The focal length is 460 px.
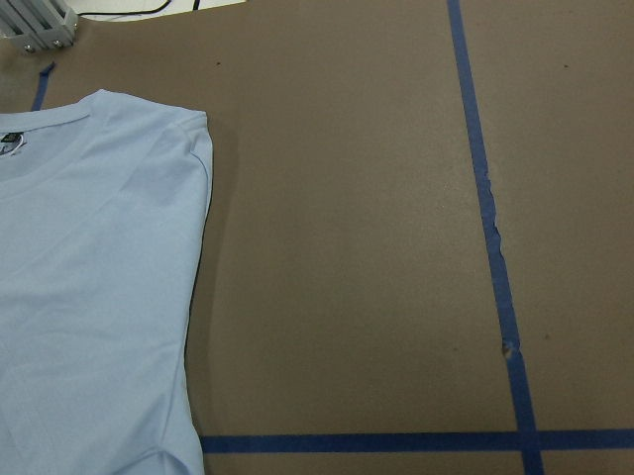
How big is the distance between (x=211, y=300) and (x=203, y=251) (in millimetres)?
40

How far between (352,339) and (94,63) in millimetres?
376

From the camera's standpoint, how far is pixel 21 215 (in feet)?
1.27

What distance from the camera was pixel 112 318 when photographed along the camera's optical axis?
0.33 metres

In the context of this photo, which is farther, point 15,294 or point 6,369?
point 15,294

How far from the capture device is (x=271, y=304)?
0.32m

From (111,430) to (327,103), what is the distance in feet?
0.95

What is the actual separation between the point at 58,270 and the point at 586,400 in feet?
1.22

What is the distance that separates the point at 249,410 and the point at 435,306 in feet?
0.45

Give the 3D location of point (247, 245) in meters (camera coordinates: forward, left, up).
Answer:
(0.340, 0.053, -0.007)

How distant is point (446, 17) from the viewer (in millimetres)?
400

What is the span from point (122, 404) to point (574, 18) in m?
0.45

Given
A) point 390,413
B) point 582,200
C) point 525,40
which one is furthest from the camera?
point 525,40

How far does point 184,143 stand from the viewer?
38.5cm

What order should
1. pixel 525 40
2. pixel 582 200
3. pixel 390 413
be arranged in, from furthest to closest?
pixel 525 40, pixel 582 200, pixel 390 413

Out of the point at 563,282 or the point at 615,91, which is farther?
the point at 615,91

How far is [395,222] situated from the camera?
0.33m

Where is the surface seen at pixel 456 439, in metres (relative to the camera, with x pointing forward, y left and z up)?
(0.262, -0.079, -0.117)

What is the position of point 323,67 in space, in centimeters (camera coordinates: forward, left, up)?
(40.0, -0.4, 14.7)

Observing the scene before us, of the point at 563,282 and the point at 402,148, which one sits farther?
the point at 402,148

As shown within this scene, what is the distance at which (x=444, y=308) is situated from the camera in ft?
0.97

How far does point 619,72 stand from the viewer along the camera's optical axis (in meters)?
0.34

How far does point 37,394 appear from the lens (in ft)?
1.03
